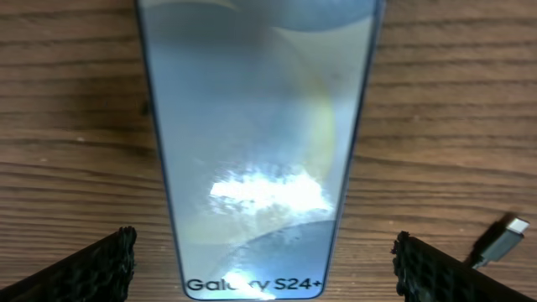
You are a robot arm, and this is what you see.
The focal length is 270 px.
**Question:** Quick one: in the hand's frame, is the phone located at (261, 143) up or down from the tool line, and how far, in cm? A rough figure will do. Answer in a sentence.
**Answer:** In gripper coordinates, the vertical correction needed to align with the phone located at (261, 143) is 3 centimetres up.

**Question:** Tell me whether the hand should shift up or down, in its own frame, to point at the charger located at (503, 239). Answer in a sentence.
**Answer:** In the gripper's frame, the vertical direction toward the charger located at (503, 239) is down.

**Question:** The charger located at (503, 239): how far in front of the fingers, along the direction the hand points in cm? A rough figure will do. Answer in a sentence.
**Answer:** In the pointing direction, the distance still to close between the jaws and the charger located at (503, 239) is 3 centimetres.

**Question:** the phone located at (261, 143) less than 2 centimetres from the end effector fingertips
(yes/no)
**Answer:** no

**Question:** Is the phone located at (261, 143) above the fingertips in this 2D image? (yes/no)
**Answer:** Yes.

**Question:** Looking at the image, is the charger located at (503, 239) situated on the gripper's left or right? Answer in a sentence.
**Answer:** The charger located at (503, 239) lies to the gripper's right.

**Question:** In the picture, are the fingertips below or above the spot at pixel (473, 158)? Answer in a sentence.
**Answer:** In the picture, the fingertips are below the spot at pixel (473, 158).

